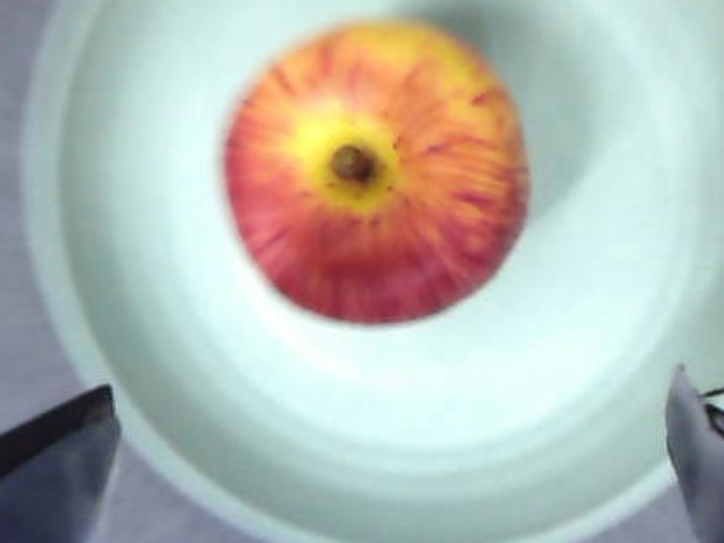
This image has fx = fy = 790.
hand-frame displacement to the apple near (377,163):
Left 5 mm; up 30 mm; forward 50 mm
